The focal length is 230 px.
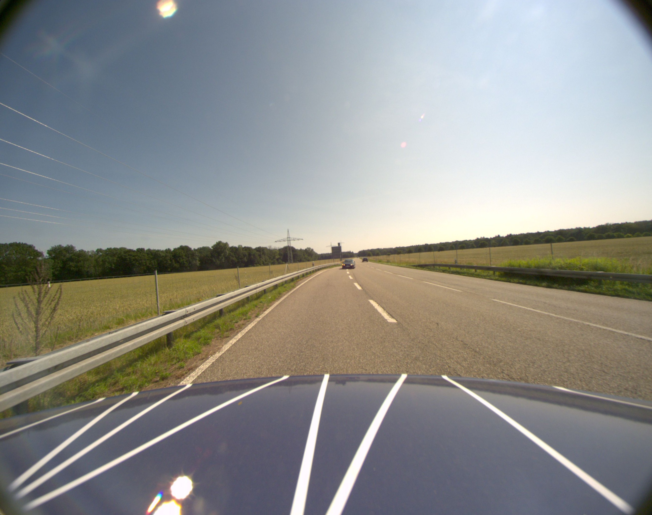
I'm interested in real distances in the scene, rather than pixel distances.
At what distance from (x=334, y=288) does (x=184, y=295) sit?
1128 centimetres

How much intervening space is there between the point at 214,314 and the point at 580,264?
15530 mm

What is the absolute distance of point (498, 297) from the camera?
8849 mm

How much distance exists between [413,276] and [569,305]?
11.4 m

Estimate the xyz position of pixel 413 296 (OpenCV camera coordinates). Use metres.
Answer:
(3.64, 1.53, 9.61)

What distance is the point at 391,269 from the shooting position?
2800cm

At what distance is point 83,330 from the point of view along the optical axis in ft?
33.2

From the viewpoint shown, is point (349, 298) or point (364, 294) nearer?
point (349, 298)

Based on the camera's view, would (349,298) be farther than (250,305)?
Yes

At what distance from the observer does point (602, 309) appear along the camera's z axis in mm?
6803

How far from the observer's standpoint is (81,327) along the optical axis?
1021cm

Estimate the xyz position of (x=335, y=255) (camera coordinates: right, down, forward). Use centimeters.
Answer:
(218, -135, 6216)

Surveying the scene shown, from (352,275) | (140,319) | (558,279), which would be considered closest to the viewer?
(558,279)

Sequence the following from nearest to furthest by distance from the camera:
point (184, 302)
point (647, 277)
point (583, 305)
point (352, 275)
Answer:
point (583, 305), point (647, 277), point (184, 302), point (352, 275)

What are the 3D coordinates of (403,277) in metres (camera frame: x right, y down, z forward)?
(5.78, 1.36, 17.48)

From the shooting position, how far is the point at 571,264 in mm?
11267

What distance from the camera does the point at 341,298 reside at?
9572 millimetres

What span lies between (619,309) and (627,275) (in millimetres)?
3739

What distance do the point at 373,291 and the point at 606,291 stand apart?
8651 millimetres

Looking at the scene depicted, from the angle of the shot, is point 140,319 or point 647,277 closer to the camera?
point 647,277

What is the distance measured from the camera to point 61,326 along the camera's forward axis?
31.7 feet

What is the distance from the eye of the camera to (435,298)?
914 cm

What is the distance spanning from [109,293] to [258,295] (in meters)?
32.2
